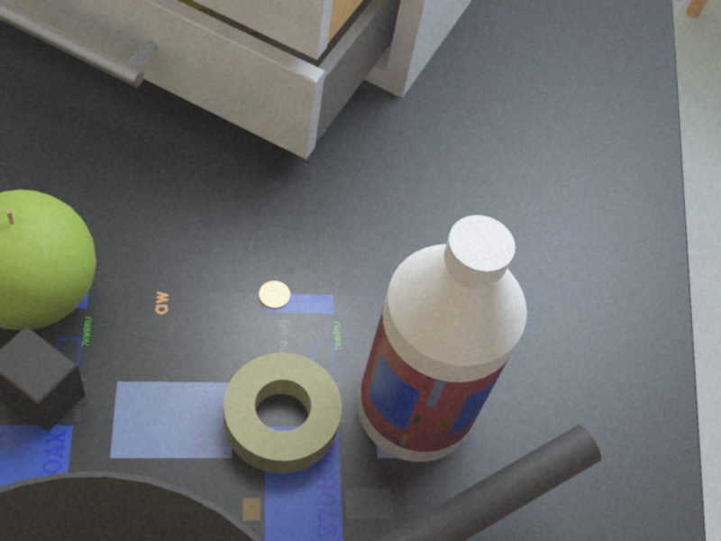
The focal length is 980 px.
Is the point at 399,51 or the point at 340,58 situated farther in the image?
the point at 399,51

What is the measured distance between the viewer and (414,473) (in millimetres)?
559

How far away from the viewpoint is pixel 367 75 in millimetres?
718

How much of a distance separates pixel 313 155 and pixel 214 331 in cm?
15.5

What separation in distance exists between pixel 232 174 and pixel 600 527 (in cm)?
32.4

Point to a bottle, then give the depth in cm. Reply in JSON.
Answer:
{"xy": [442, 342], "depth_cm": 45.9}

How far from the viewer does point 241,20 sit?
1.894 ft

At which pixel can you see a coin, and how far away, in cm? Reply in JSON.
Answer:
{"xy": [274, 295], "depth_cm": 60.9}

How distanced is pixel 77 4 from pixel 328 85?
0.584ft

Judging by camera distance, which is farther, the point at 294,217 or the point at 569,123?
the point at 569,123

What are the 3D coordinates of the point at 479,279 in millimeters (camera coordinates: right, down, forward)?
(53, 4, 435)

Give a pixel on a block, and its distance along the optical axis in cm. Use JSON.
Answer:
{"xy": [39, 379], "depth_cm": 51.9}

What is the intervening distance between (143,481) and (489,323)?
0.627ft

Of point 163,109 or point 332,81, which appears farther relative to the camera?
point 163,109

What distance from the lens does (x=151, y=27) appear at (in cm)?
62.6

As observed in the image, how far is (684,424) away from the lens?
599 millimetres

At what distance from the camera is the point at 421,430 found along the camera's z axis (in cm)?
52.7

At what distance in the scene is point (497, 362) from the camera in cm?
47.3

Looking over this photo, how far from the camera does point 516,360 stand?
1.997 feet

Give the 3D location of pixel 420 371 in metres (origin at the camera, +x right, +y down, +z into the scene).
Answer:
(0.029, 0.049, 0.477)
